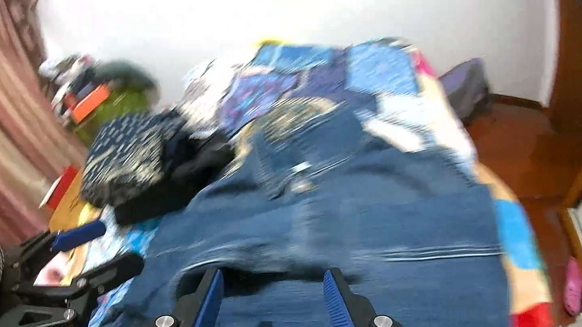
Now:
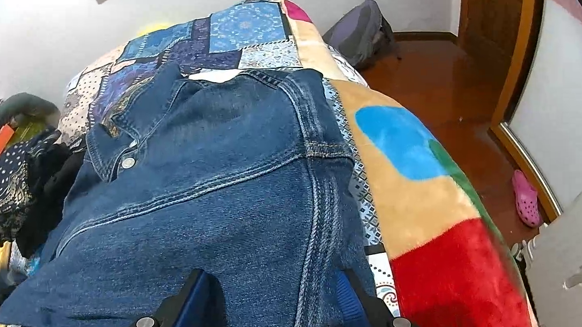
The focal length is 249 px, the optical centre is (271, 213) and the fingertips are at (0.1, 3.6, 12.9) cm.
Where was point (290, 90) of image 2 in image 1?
[484, 191]
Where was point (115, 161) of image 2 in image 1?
[287, 178]
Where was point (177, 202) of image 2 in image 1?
[398, 259]
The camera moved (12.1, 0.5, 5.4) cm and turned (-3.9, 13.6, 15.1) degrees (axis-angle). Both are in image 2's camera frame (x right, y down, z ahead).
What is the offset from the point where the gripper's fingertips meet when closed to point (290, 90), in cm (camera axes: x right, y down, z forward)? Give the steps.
In image 1: (484, 191)
Lens distortion: too large to triangulate
Depth by eye ≈ 16.6 cm
Right of the camera ≈ 1.4 cm
Down from the camera ≈ -9.0 cm
Offset = (right, down, depth) − fingertips = (1.4, -9.0, 16.6) − (0.1, 3.6, 12.9) = (1.3, -12.6, 3.7) cm
Would the fingertips close on that exact spot? no
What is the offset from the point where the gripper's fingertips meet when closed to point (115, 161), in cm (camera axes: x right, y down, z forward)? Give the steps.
In image 1: (287, 178)
Lens distortion: too large to triangulate
Depth by eye ≈ 25.7 cm
Right of the camera ≈ -19.0 cm
Down from the camera ≈ -6.4 cm
Offset = (right, down, depth) − fingertips = (-19.0, -6.4, 25.7) − (0.1, 3.6, 12.9) = (-19.1, -10.0, 12.8) cm
Would the fingertips close on that exact spot? no
